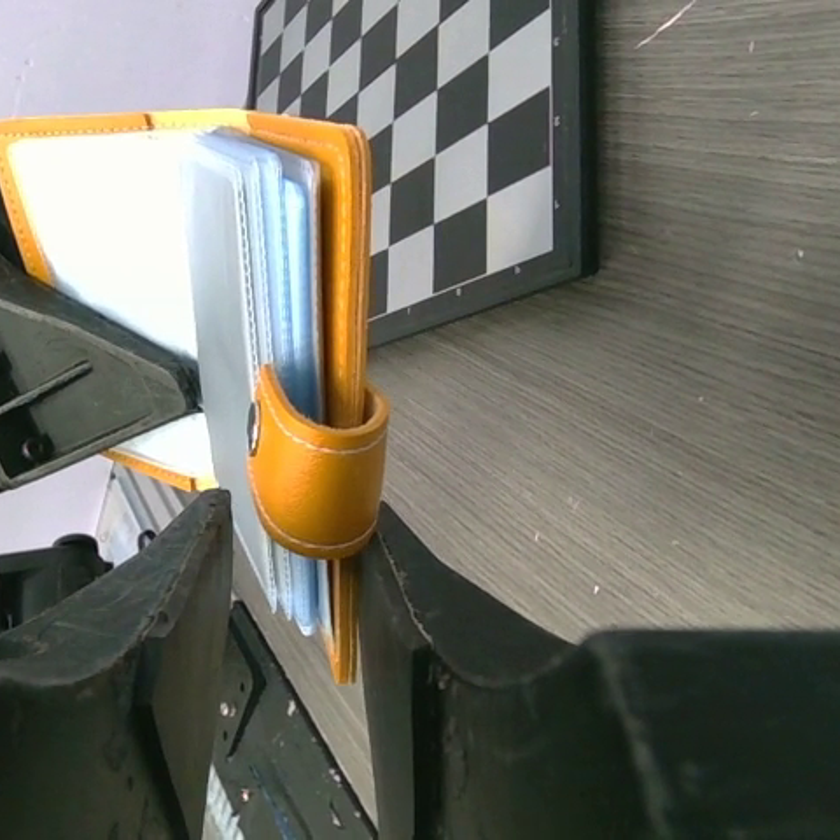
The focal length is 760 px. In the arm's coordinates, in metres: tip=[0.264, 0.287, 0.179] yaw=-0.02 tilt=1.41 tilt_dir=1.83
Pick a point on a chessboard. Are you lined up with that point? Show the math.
Chessboard: pixel (454, 74)
Spot straight below the gripper: (763, 577)
Offset right in the picture ≈ -0.077 m
Offset up in the picture ≈ 0.248 m
Picture right, in the arm's axes = (cos(yaw), sin(yaw)) = (cos(-0.02), sin(-0.02)) = (1.000, -0.020)
Picture up, in the arm's axes = (-sin(yaw), cos(yaw)) = (0.020, 1.000)
Move = offset right × picture right + offset up × picture up = -0.077 × (1.000, -0.020) + 0.248 × (0.020, 1.000) = (-0.072, 0.250) m
Goal = tip + move = (0.264, 0.287) + (-0.072, 0.250) = (0.192, 0.537) m
Length of the move = √((-0.072)² + 0.250²) = 0.260 m
Lined up (within 0.02 m)? 0.260 ≥ 0.02, so no
